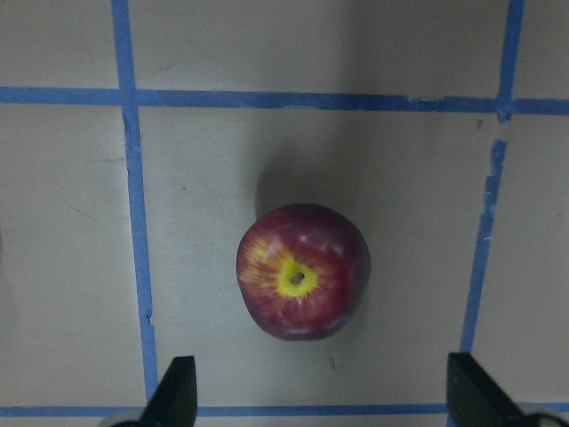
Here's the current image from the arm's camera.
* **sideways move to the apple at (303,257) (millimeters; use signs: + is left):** +4
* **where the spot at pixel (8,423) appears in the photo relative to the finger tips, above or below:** below
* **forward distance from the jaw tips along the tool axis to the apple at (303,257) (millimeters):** 55
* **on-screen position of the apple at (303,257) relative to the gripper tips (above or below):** above
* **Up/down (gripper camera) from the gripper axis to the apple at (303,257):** up
